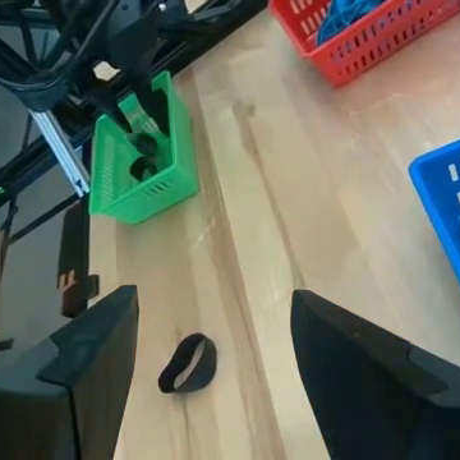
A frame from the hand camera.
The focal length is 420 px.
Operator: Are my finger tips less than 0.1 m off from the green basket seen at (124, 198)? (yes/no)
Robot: No
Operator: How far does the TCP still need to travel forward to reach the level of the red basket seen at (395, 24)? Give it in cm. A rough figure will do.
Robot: Approximately 27 cm
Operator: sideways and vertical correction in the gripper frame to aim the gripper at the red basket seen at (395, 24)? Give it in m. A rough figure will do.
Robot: 0.16 m to the right, 0.10 m up
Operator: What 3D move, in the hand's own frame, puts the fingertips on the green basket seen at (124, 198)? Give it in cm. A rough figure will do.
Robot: 7 cm to the left, 6 cm down, 31 cm forward
